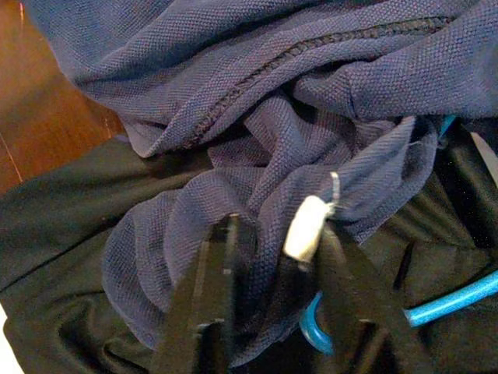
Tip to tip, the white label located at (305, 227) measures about 1.8 centimetres.
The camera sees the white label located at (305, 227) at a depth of 8.7 centimetres.
